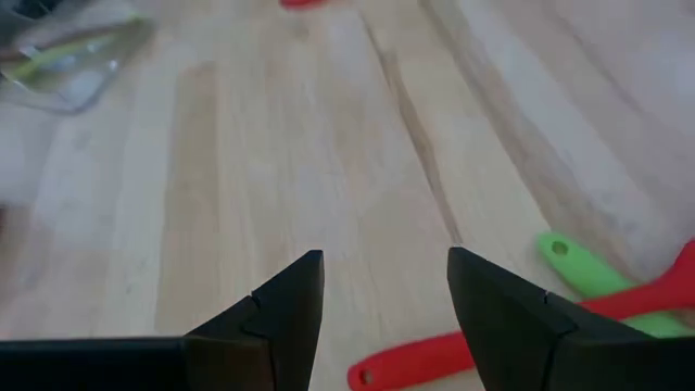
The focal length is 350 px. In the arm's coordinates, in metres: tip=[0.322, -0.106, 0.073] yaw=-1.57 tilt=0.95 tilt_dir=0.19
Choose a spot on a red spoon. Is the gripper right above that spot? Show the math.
Red spoon: at (430, 358)
Going straight down, the gripper lands at: (411, 320)
Offset right in the image: about 0.008 m
Offset up in the image: about -0.019 m
Image right, in the arm's axes = (cos(yaw), sin(yaw)) = (cos(-1.57), sin(-1.57)) = (0.001, -1.000)
Image up, in the arm's axes = (-sin(yaw), cos(yaw)) = (1.000, 0.001)
Move = offset right * image right + offset up * image up = 0.008 * (0.001, -1.000) + (-0.019) * (1.000, 0.001) = (-0.019, -0.008) m
New position = tip + move = (0.322, -0.106) + (-0.019, -0.008) = (0.303, -0.114) m
Length of the move = sqrt((-0.019)^2 + (-0.008)^2) = 0.021 m
Lined up (within 0.02 m)? 0.021 >= 0.02, so no
